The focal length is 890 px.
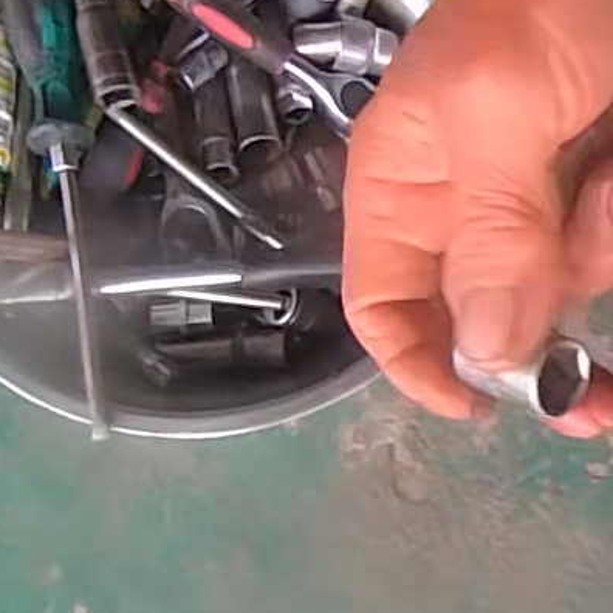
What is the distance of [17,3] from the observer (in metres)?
0.393

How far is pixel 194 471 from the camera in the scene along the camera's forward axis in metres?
0.431

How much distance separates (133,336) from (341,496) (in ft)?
0.404

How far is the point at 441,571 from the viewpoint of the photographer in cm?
41.6

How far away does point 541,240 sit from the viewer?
181mm

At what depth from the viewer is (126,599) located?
0.418 m

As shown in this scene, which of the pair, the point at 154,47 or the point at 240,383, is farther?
the point at 154,47

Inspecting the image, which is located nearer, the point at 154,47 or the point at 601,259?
the point at 601,259

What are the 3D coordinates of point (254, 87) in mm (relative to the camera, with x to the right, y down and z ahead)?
(-25, -107, 427)

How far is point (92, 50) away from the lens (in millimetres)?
391

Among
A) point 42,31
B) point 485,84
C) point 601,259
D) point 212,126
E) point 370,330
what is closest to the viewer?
point 485,84

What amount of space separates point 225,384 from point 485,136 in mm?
237

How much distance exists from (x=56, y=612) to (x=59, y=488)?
0.055 metres

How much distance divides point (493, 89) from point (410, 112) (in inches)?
1.06

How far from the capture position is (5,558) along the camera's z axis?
423 millimetres

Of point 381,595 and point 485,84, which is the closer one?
point 485,84

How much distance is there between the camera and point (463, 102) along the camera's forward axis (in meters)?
0.183

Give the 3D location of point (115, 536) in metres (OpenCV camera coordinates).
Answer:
(-0.090, 0.108, 0.425)

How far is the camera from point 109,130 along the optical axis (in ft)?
1.359

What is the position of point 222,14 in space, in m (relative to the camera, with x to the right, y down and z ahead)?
(-0.039, -0.136, 0.409)

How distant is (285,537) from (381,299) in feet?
0.755

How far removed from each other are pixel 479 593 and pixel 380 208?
0.841ft

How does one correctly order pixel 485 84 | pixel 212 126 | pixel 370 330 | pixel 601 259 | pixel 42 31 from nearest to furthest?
pixel 485 84 → pixel 601 259 → pixel 370 330 → pixel 42 31 → pixel 212 126
